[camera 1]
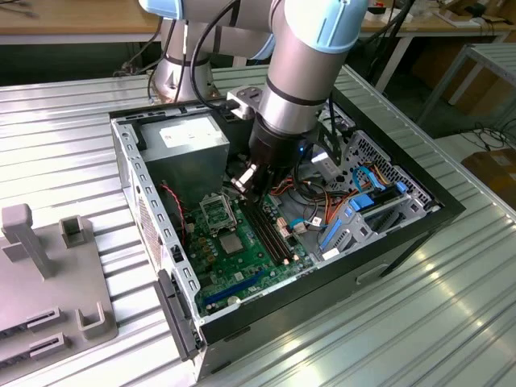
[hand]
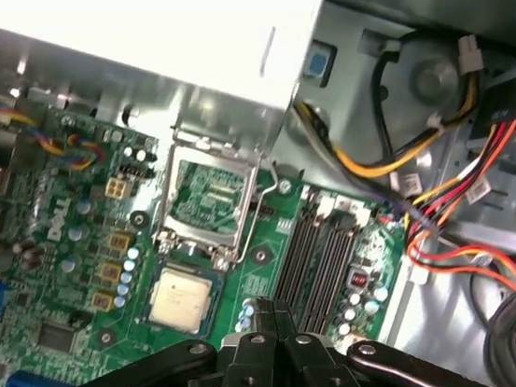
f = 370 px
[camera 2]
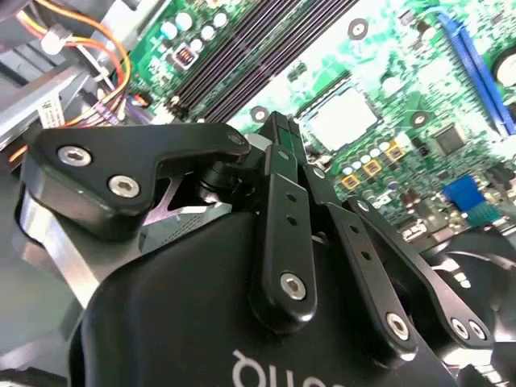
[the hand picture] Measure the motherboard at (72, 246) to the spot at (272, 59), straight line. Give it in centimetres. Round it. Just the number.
19
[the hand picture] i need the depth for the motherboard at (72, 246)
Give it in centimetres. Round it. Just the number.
22
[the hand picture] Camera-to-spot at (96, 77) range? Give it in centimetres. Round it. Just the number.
11
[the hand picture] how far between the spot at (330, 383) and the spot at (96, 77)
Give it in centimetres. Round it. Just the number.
10
